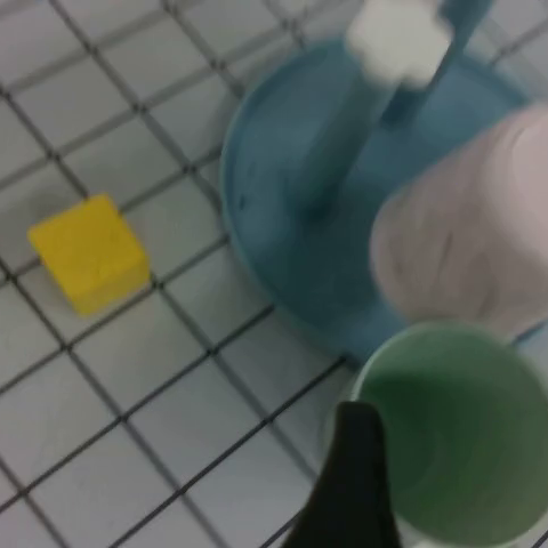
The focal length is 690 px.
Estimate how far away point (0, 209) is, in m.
0.349
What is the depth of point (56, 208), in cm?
35.4
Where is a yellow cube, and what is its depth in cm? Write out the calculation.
Position in the image: (91, 254)
Endpoints: (66, 210), (119, 299)
Size in pixels = √((119 − 66)² + (299 − 210)²) = 104 px
Actual size ≈ 5.0 cm
Distance = focal length × actual size / size in pixels = 690 × 5.0 / 104 = 33.2 cm
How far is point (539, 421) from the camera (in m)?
0.253
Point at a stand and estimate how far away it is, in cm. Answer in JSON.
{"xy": [280, 230], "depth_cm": 37.1}
